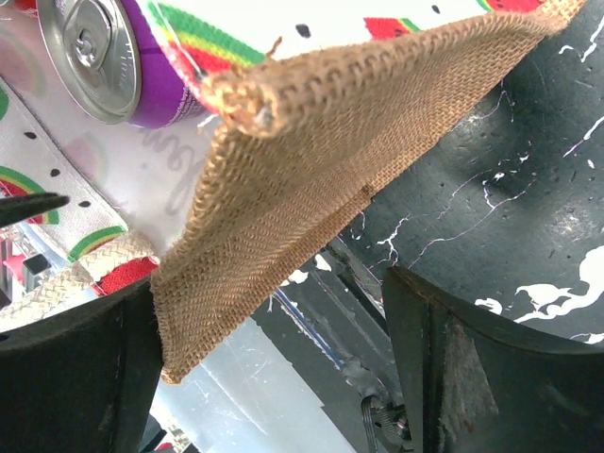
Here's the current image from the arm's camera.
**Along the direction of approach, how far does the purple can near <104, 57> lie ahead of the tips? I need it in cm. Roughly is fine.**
4

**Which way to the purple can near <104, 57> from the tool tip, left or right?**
left

